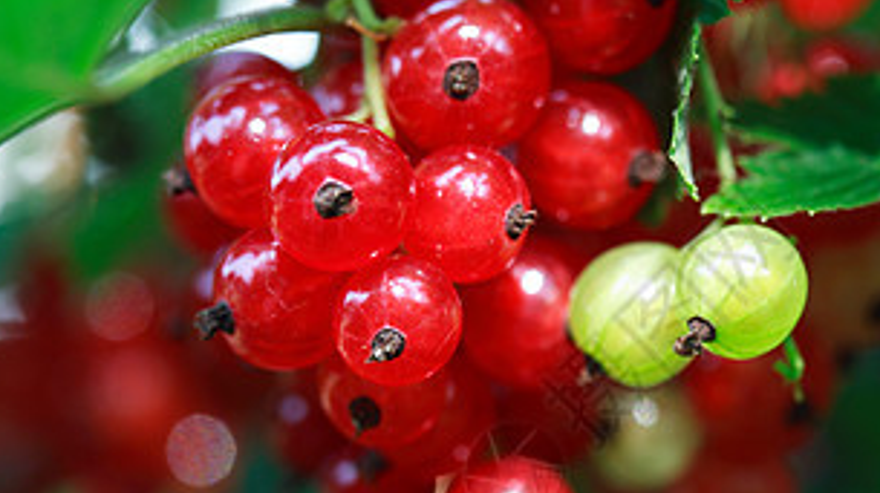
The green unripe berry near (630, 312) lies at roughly 12.9 cm from the camera.
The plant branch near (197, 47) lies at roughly 13.0 cm from the camera.
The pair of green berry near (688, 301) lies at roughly 12.7 cm from the camera.
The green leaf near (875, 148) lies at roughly 14.3 cm from the camera.
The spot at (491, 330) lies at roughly 13.2 cm from the camera.
